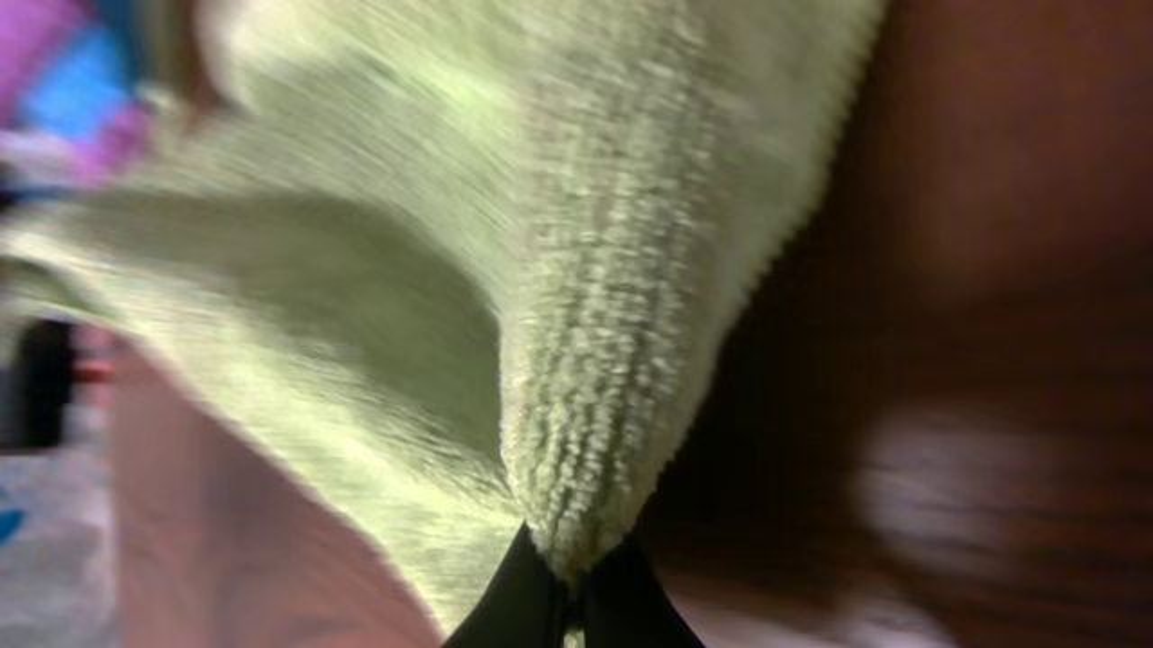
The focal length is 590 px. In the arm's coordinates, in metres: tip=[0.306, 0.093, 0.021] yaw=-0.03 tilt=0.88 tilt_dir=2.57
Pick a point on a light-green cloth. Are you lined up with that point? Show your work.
Light-green cloth: at (435, 267)
Where the gripper would land, going straight down: (680, 495)
Error right in the picture ≈ -0.070 m
Error up in the picture ≈ 0.048 m
Picture right, in the arm's axes = (cos(yaw), sin(yaw)) = (cos(-0.03), sin(-0.03)) = (1.000, -0.030)
Picture up, in the arm's axes = (-sin(yaw), cos(yaw)) = (0.030, 1.000)
Move = error right × picture right + error up × picture up = -0.070 × (1.000, -0.030) + 0.048 × (0.030, 1.000) = (-0.069, 0.050) m
Target = tip + move = (0.306, 0.093) + (-0.069, 0.050) = (0.237, 0.143) m
Length of the move = √((-0.069)² + 0.050²) = 0.085 m
Lined up (within 0.02 m)? 0.085 ≥ 0.02, so no
